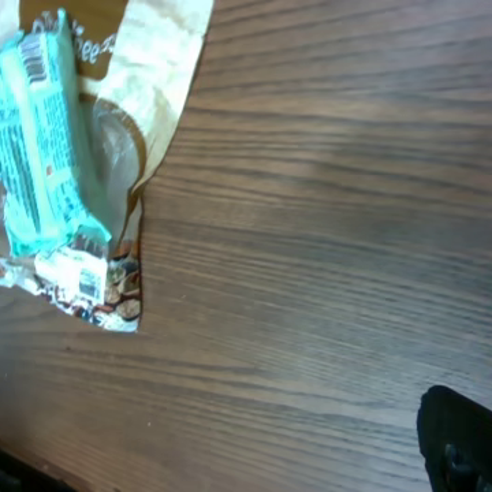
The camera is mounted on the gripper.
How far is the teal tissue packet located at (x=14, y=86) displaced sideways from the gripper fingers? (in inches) Around 4.2 in left.
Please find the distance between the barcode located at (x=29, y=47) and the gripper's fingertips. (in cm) 22.1 cm from the fingertips.
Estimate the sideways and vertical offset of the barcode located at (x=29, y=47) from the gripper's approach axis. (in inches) It's 3.8 in left and 2.7 in up in the gripper's frame.
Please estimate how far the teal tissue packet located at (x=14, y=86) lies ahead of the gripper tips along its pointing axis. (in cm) 18.4 cm.
